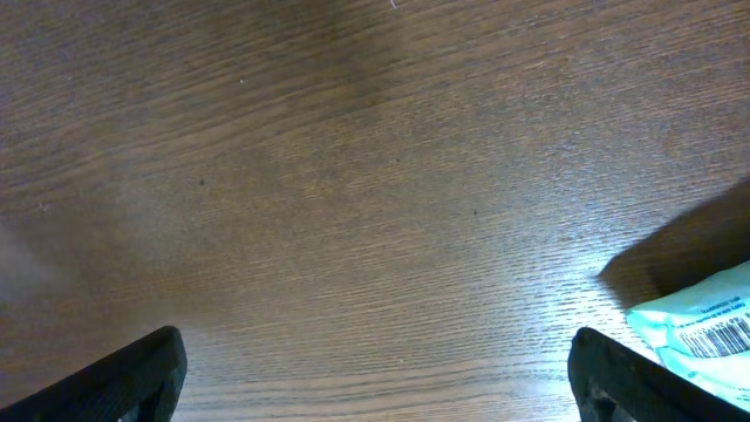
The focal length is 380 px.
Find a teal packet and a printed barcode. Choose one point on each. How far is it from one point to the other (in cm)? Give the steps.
Teal packet: at (691, 324), depth ≈ 15.7 cm
Printed barcode: at (720, 340), depth ≈ 15.2 cm
Offset across the image ≈ 0.8 cm
Depth offset = 15.7 - 15.2 = 0.5 cm
Total distance = sqrt(offset across the image^2 + depth offset^2) = sqrt(0.8^2 + 0.5^2) = 0.9 cm
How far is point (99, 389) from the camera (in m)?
0.067
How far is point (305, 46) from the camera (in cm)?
17.4
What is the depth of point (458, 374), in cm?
21.1
